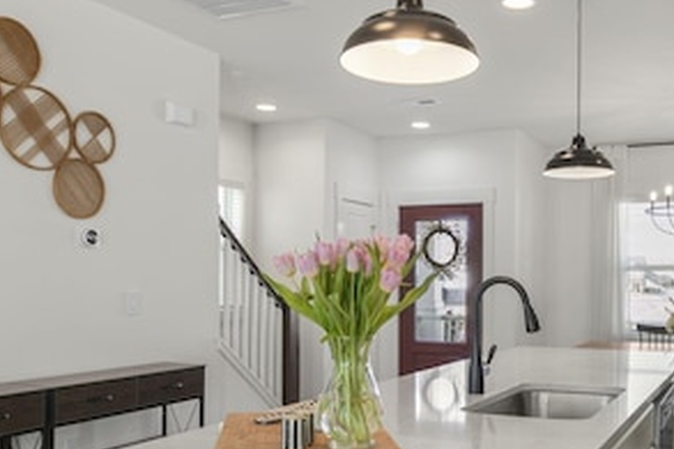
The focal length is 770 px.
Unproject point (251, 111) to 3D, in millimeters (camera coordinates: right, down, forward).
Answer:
(-694, -952, 7035)

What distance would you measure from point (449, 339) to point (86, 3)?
4.58 metres

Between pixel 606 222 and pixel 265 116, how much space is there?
3.60 metres

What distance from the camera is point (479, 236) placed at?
7.48 m

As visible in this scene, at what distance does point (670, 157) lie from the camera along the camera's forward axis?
7685mm

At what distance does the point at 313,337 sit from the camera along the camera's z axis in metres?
7.14

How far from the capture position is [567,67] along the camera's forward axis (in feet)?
17.5

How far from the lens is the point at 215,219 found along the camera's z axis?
207 inches

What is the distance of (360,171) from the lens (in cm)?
778

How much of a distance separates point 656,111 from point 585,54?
184 cm

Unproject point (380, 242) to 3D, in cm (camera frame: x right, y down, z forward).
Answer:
(10, 4, 169)

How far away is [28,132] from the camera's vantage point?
13.7 ft

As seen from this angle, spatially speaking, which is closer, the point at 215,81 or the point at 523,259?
the point at 215,81

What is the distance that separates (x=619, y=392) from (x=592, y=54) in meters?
3.01

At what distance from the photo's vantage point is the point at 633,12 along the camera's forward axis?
4.24 m

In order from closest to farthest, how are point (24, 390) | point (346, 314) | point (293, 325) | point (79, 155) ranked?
point (346, 314) → point (24, 390) → point (79, 155) → point (293, 325)

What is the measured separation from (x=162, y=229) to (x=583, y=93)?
3345 mm

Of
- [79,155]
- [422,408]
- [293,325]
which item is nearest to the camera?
[422,408]

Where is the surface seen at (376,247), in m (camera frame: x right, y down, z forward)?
(0.09, 0.05, 1.70)

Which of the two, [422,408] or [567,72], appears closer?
[422,408]

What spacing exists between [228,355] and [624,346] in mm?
3236

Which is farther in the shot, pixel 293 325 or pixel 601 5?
pixel 293 325

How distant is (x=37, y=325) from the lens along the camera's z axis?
412 cm
